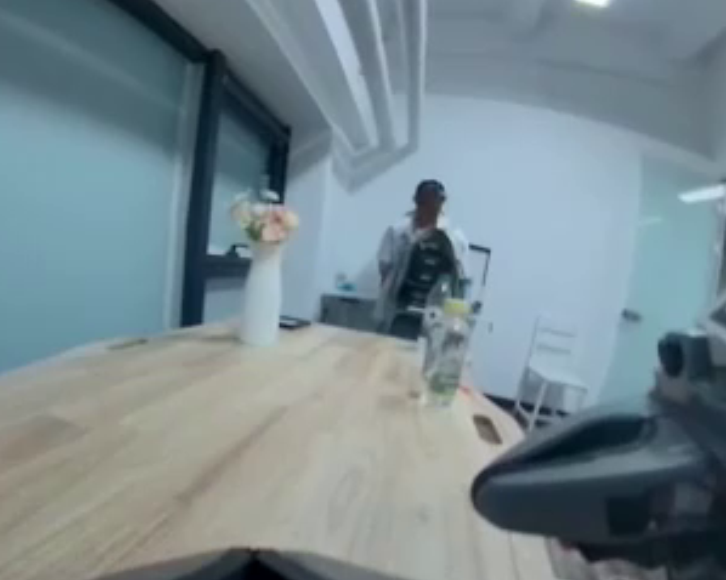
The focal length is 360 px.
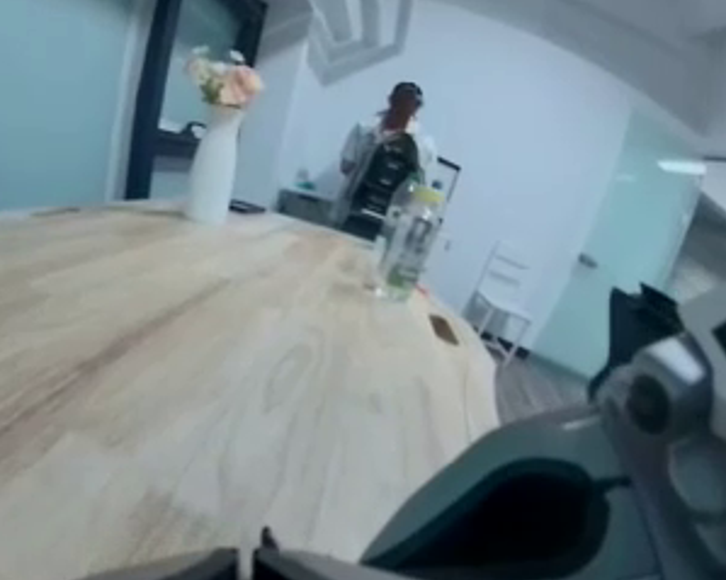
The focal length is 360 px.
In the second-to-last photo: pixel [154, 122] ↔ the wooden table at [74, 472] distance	4.2 ft
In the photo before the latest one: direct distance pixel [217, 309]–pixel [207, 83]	3.5 ft
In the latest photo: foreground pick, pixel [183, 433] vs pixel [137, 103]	pixel [183, 433]
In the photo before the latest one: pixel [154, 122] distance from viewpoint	3.7 ft
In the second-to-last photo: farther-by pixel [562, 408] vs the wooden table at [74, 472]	9.6 ft
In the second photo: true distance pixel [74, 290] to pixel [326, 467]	1.0 ft
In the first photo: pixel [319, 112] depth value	6.8 ft
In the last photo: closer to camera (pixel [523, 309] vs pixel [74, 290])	pixel [74, 290]
